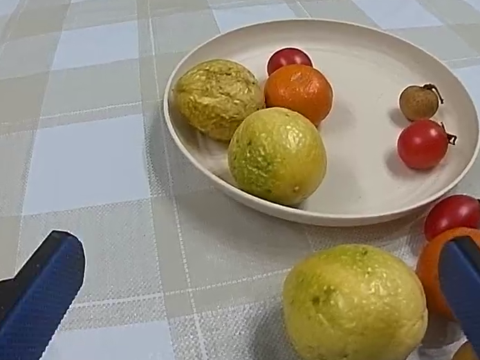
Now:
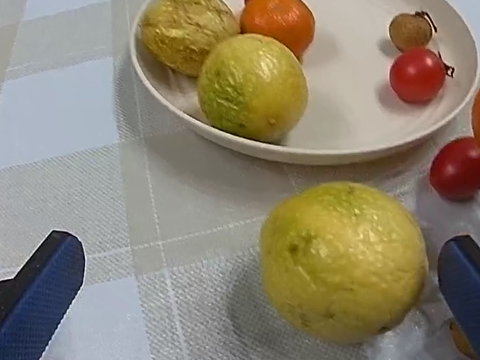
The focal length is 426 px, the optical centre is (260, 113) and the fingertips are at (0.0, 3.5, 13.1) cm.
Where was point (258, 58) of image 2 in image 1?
[286, 132]
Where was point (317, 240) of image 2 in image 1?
[336, 293]
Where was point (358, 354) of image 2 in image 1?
out of view
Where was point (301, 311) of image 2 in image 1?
[319, 351]
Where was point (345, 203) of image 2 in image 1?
[359, 262]
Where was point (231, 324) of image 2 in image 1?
out of view
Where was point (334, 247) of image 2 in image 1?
[350, 299]
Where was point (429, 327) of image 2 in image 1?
out of view
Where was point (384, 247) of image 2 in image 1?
[391, 299]
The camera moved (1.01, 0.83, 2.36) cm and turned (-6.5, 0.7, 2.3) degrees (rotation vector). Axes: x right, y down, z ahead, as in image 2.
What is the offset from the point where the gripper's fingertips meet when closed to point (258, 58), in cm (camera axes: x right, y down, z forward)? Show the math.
Same point in image 1: (286, 132)
Lens distortion: small
Without the rotation = (286, 132) rotated by (6.5, -0.7, -2.3) degrees = (281, 83)
Shift in y = 83 − 58 = 25 px
Pixels from centre = 83 − 113 = -30 px
Depth = (focal length × move down − pixels from centre × move ahead) / shift = (426 × 0.83 − (-30) × 2.36) / 25 = (353.58 − (-70.8)) / 25 = 424.38 / 25 = 17.0 cm
Right of the camera = (x − centre x) × depth / focal length = (258 − 260) × 17.0 / 426 = -0.1 cm
Down from the camera = (y − centre y) × depth / focal length = (58 − 113) × 17.0 / 426 = -2.2 cm
From the fingertips = (right, down, depth) − fingertips = (-0.1, -2.2, 17.0) − (0.0, 3.5, 13.1) = (-0.1, -5.7, 3.9) cm
Is that point where the fingertips would close? no
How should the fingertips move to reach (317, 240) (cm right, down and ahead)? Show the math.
Same point in image 1: (336, 293)
Lens distortion: too large to triangulate
Depth by eye ≈ 11.9 cm
Right of the camera ≈ 1.7 cm
Down from the camera ≈ 3.7 cm
From the fingertips = (right, down, depth) − fingertips = (1.7, 3.7, 11.9) − (0.0, 3.5, 13.1) = (1.7, 0.2, -1.2) cm
Is that point where the fingertips would close? yes
